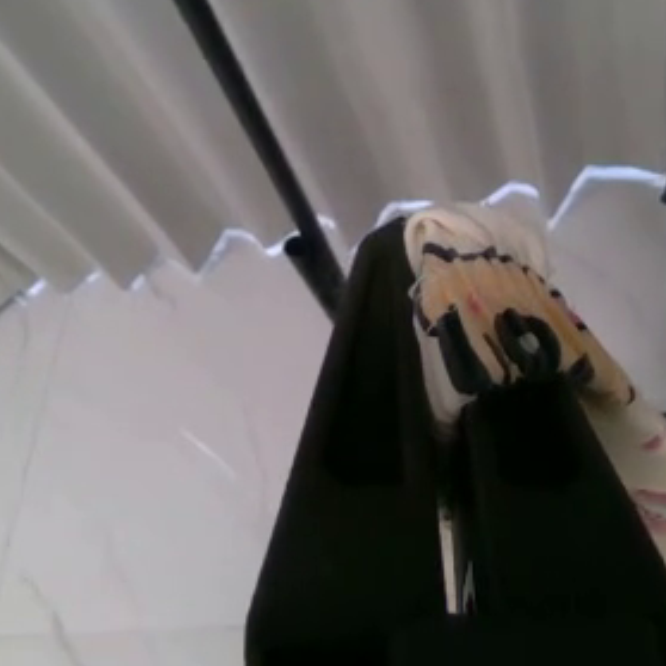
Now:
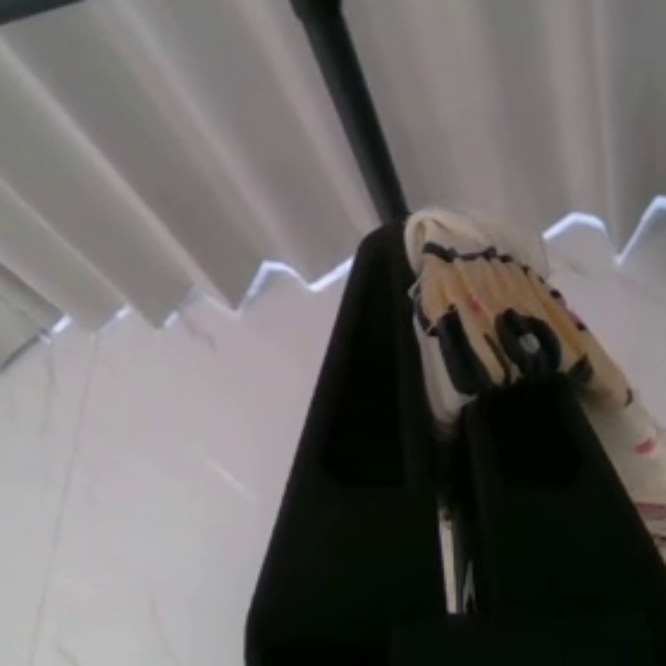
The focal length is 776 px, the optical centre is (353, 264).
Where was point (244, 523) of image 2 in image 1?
[197, 466]
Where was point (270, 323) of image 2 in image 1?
[232, 287]
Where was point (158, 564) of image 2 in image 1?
[116, 503]
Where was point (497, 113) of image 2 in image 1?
[430, 84]
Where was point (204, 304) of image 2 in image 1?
[169, 268]
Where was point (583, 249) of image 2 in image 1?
[520, 216]
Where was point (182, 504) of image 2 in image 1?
[141, 450]
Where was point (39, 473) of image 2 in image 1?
[10, 423]
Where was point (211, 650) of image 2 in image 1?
[161, 579]
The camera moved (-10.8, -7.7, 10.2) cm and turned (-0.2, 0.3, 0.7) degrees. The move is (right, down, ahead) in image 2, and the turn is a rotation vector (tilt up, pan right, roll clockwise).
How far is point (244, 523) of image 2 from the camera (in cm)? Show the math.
In image 1: (197, 466)
Lens distortion: small
With the camera's turn undone = (197, 466) rotated by (0.2, -0.3, -0.7) degrees = (195, 465)
Disparity in y = 465 - 523 = -58 px
Pixels from centre = 465 - 264 = 201 px
Depth = (focal length * move down - pixels from centre * move ahead) / disparity = (776 * (-7.7) - 201 * 10.2) / (-58) = (-5975.2 - 2050.2) / (-58) = -8025.4 / (-58) = 138.4 cm
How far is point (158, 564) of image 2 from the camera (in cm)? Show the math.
In image 1: (116, 503)
Lens distortion: small
With the camera's turn undone = (116, 503) rotated by (0.2, -0.3, -0.7) degrees = (115, 503)
Disparity in y = 503 - 564 = -61 px
Pixels from centre = 503 - 264 = 239 px
Depth = (focal length * move down - pixels from centre * move ahead) / disparity = (776 * (-7.7) - 239 * 10.2) / (-61) = (-5975.2 - 2437.8) / (-61) = -8413 / (-61) = 137.9 cm
